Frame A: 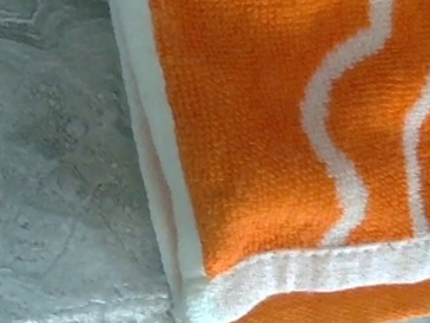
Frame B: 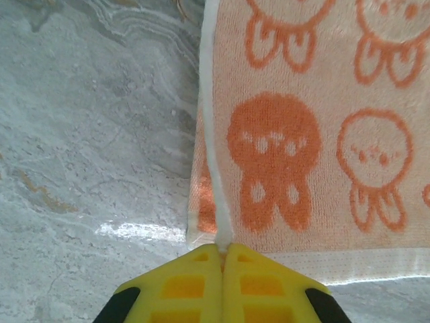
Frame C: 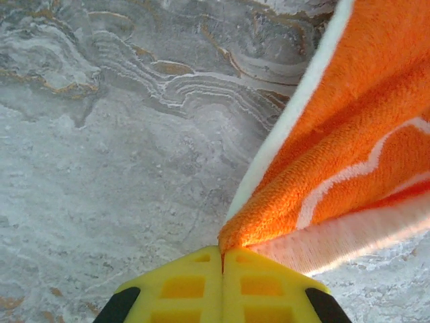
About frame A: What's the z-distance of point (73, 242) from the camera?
About 132 millimetres.
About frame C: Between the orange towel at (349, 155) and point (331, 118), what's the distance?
About 17 millimetres.
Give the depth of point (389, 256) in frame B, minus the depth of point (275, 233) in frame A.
22 millimetres.
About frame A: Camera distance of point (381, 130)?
About 129 millimetres.
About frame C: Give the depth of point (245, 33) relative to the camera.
About 117 millimetres.
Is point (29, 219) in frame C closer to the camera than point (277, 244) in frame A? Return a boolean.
True
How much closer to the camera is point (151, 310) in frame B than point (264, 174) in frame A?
65 millimetres.
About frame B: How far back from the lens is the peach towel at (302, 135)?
About 136 millimetres.
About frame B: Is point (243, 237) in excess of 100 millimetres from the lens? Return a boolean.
True
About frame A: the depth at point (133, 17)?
About 116 millimetres.
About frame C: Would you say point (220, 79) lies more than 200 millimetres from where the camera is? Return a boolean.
False
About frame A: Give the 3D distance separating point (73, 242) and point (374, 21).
About 87 millimetres.
